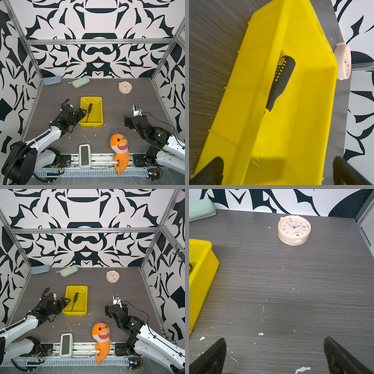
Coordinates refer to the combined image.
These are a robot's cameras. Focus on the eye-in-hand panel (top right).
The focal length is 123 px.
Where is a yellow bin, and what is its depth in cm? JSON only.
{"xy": [309, 122], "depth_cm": 22.5}
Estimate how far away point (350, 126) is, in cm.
70.2
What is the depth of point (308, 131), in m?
0.220
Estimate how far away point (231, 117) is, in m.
0.118
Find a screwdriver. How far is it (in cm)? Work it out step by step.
Location: (281, 80)
Edges: (268, 110), (289, 56)
Size in the image = √((289 − 268)² + (110 − 56)²) = 58 px
Real size ≈ 8.4 cm
Distance from the camera = focal length × real size / size in the image = 123 × 8.4 / 58 = 17.8 cm
